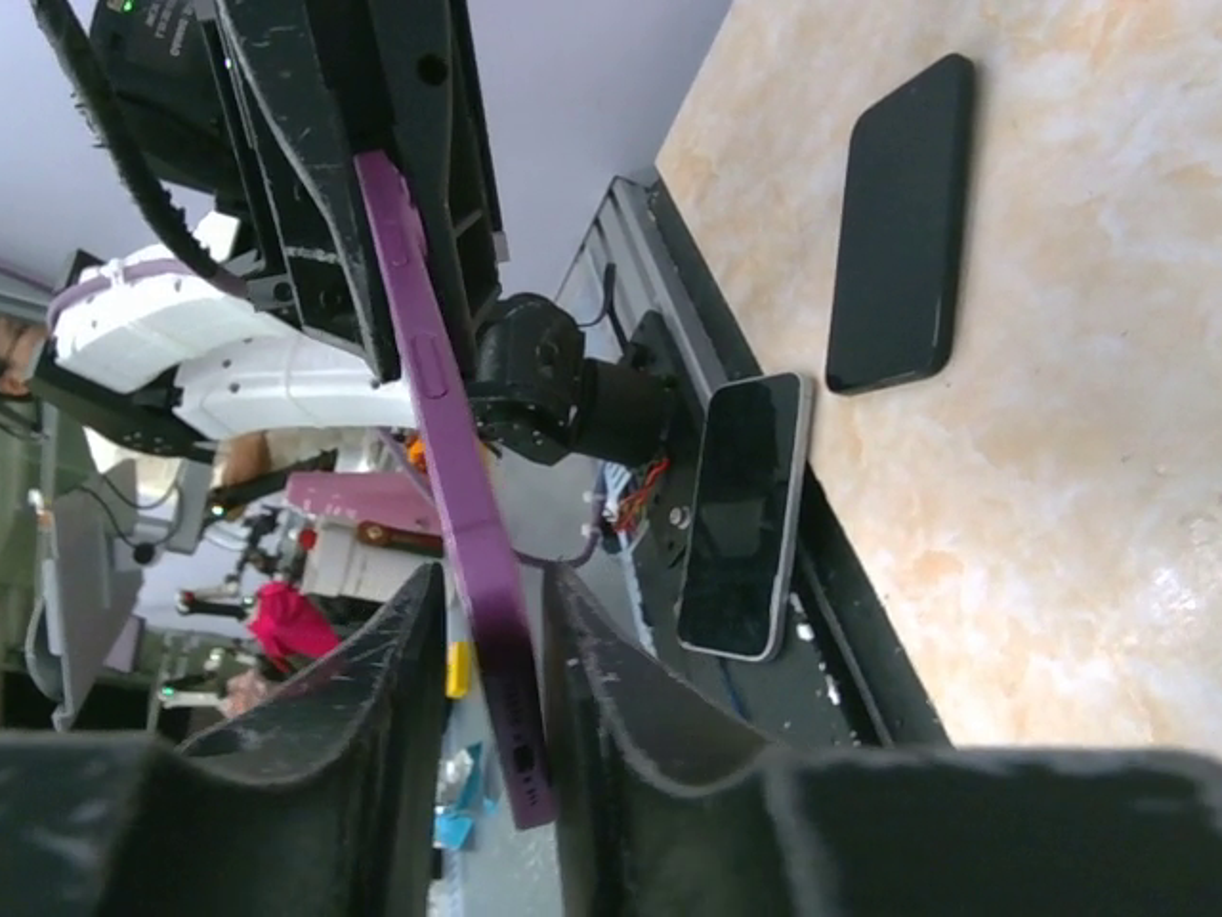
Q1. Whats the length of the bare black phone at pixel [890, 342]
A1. I'd say 14.8 centimeters.

